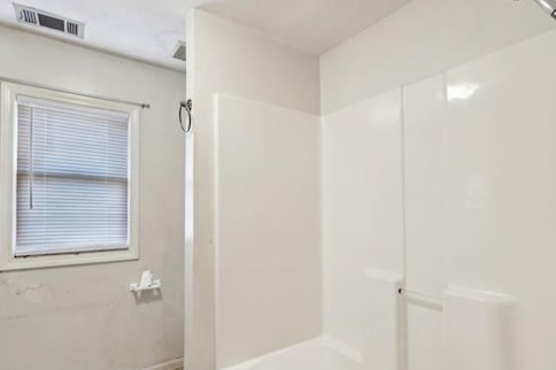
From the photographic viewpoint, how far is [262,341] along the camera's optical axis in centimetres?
184

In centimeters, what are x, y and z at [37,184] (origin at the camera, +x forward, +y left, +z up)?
(215, 161, -1)

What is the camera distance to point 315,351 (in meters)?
1.93

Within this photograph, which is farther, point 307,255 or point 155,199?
point 155,199

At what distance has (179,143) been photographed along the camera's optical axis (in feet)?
8.74

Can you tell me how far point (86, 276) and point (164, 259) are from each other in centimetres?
54

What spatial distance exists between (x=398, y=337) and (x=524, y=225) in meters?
0.83

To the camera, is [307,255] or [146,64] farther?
[146,64]

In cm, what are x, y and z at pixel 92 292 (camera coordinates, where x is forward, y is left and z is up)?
(223, 133, -78)

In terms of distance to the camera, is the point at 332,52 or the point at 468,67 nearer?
the point at 468,67

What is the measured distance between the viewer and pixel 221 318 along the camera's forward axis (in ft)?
5.68

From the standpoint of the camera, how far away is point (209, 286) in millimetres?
1737

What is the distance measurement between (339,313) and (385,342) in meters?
0.42

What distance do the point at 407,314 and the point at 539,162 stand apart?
3.09ft

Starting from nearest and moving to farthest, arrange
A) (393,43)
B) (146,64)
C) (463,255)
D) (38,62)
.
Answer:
(463,255) → (393,43) → (38,62) → (146,64)

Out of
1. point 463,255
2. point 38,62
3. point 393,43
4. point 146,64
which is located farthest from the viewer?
point 146,64

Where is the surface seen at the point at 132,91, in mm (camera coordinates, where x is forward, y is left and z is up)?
(2501, 1117, 713)

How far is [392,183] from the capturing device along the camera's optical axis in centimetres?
170

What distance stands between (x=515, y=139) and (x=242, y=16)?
1584 millimetres

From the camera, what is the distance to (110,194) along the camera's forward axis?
2397 mm

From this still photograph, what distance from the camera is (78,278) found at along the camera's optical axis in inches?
86.6

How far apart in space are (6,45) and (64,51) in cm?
30

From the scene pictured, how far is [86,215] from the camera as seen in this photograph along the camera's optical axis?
230 cm
